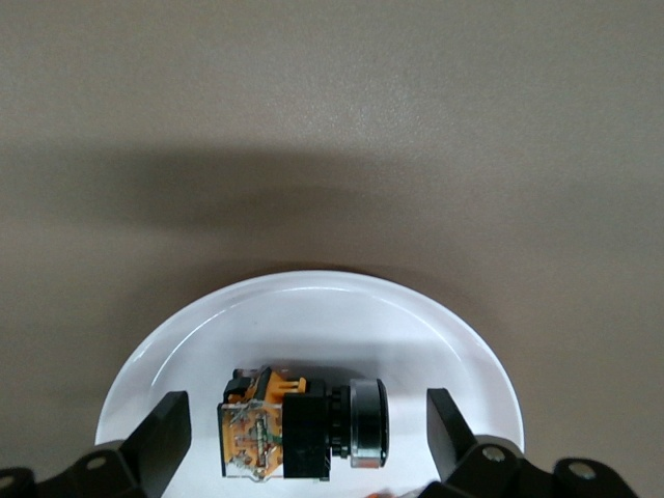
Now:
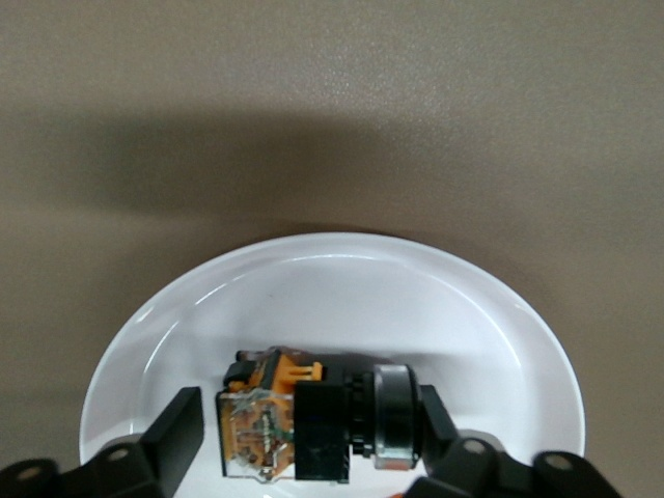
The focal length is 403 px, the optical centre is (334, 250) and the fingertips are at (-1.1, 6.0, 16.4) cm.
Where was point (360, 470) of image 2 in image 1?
[339, 469]
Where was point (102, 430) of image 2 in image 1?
[117, 435]
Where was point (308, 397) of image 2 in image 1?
[294, 406]
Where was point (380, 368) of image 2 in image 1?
[354, 382]
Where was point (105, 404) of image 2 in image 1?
[120, 413]
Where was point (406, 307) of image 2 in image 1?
[373, 329]
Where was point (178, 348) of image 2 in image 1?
[183, 364]
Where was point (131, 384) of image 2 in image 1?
[141, 396]
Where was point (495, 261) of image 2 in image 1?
[443, 289]
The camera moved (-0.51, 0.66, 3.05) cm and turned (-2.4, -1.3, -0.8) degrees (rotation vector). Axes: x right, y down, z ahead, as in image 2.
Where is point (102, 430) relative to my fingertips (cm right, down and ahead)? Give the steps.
Match in image 1: (117, 435)
Lens distortion: small
With the camera's turn undone = (117, 435) rotated by (2.4, 1.3, 0.8) degrees = (130, 410)
Parallax in x = 130 - 102 = 28 px
Pixels from centre = 130 - 334 = -204 px
Depth = (focal length * move right - pixels from centre * move ahead) / parallax = (403 * (-0.51) - (-204) * 3.05) / 28 = (-205.53 - (-622.2)) / 28 = 416.67 / 28 = 14.9 cm
Right of the camera = (x - centre x) * depth / focal length = (102 - 334) * 14.9 / 403 = -8.6 cm
Down from the camera = (y - centre y) * depth / focal length = (430 - 250) * 14.9 / 403 = 6.7 cm
From the fingertips = (right, down, depth) - fingertips = (-8.6, 6.7, 14.9) - (-1.1, 6.0, 16.4) = (-7.5, 0.7, -1.5) cm
Between the fingers? no
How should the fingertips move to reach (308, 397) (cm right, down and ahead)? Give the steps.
Match in image 1: (294, 406)
Lens distortion: small
With the camera's turn undone = (294, 406) rotated by (2.4, 1.3, 0.8) degrees = (302, 386)
Parallax in y = 386 - 397 = -11 px
Pixels from centre = 386 - 250 = 136 px
Depth = (focal length * move down - pixels from centre * move ahead) / parallax = (403 * 0.66 - 136 * 3.05) / (-11) = (265.98 - 414.8) / (-11) = -148.82 / (-11) = 13.5 cm
Right of the camera = (x - centre x) * depth / focal length = (308 - 334) * 13.5 / 403 = -0.9 cm
Down from the camera = (y - centre y) * depth / focal length = (397 - 250) * 13.5 / 403 = 4.9 cm
From the fingertips = (right, down, depth) - fingertips = (-0.9, 4.9, 13.5) - (-1.1, 6.0, 16.4) = (0.2, -1.1, -2.9) cm
Between the fingers? maybe
